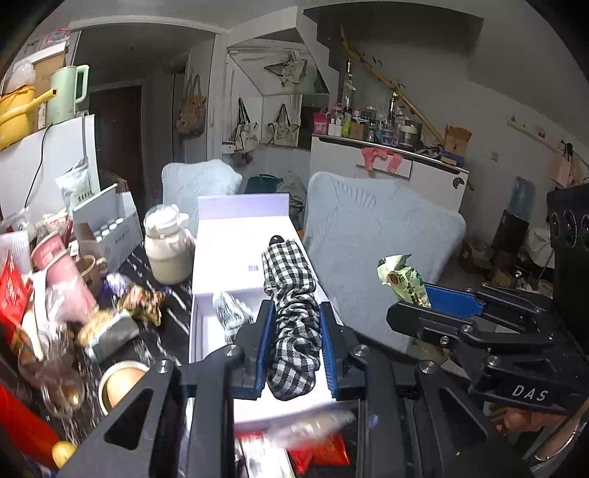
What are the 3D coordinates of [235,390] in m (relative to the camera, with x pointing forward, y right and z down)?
(0.066, -0.020, 0.049)

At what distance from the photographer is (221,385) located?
6.1 cm

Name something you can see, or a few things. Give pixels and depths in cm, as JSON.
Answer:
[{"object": "cream lidded jar", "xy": [168, 250], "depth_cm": 39.5}, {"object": "bowl", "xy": [122, 382], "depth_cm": 16.9}, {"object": "open lilac-white box", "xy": [236, 228], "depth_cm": 49.9}, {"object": "grey-and-white cloth", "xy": [230, 313], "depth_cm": 32.2}]

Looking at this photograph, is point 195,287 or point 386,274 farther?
point 195,287

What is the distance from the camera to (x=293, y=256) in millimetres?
137

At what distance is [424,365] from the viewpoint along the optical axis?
0.065 metres

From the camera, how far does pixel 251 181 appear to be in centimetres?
204.4

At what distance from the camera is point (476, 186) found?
5.709 ft

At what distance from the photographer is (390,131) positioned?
1433 millimetres

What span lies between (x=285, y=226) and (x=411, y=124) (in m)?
1.512

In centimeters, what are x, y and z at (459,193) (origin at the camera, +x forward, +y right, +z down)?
(113.6, 107.0, -35.3)

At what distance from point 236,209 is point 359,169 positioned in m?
1.214

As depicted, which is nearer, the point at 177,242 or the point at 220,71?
the point at 177,242

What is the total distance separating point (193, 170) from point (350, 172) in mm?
1162

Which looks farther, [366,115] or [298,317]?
[366,115]

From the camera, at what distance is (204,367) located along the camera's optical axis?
69 millimetres

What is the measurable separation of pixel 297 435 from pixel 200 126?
7.391 feet

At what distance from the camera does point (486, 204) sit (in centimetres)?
174.4
